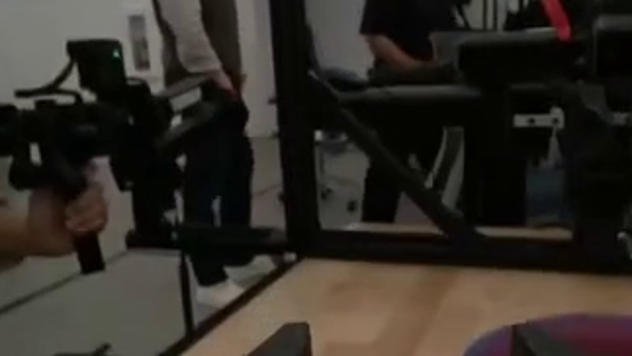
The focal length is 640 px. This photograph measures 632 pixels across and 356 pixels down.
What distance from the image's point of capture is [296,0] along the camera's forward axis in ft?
2.586

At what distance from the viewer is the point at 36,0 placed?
4.808 metres

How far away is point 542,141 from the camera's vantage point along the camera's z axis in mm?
564

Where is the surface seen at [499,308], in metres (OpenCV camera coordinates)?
(0.183, 0.130, 0.615)

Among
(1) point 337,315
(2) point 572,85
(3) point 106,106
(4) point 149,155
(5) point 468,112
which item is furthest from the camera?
(5) point 468,112

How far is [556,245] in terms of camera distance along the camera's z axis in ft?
2.412

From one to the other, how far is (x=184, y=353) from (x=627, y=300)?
0.432 metres

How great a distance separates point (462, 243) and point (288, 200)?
22.8cm

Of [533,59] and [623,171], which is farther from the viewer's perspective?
[533,59]

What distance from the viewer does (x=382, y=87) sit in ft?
3.717

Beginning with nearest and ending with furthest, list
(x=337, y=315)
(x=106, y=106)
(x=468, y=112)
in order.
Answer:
1. (x=337, y=315)
2. (x=106, y=106)
3. (x=468, y=112)

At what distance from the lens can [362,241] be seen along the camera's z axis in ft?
2.664

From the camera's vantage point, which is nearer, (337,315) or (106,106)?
(337,315)

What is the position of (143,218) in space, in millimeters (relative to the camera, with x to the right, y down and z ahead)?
(-252, 61, 940)

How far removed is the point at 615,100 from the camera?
0.532 meters

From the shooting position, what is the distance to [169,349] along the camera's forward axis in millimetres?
558

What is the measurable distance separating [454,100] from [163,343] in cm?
63.9

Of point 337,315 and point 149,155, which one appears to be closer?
point 337,315

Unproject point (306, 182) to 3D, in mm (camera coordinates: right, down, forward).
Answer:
(-12, 8, 815)

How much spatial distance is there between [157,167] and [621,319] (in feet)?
2.287

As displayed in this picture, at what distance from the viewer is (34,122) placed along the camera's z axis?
0.680m

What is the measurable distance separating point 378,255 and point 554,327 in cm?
42.3

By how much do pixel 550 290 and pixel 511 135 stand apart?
190 millimetres
